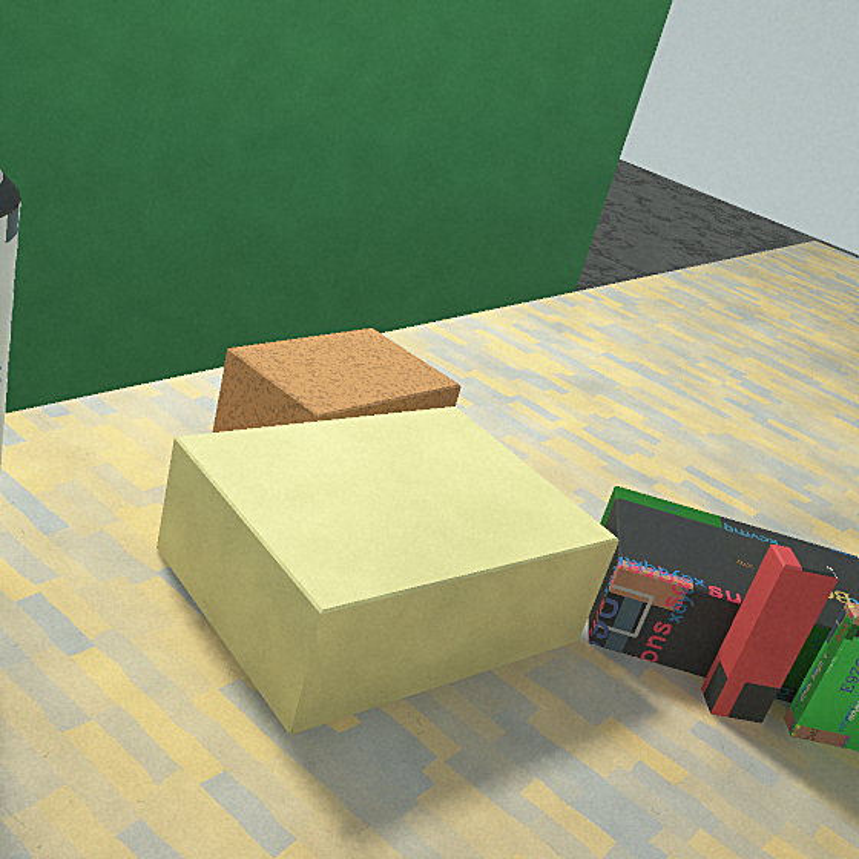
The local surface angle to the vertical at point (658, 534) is 90°.
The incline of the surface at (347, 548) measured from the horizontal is 0°.
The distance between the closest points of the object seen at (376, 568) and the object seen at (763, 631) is 4.5 cm.
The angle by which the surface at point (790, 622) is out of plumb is 0°.
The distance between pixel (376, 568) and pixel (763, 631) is 13.1 cm.
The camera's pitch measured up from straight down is 64°.
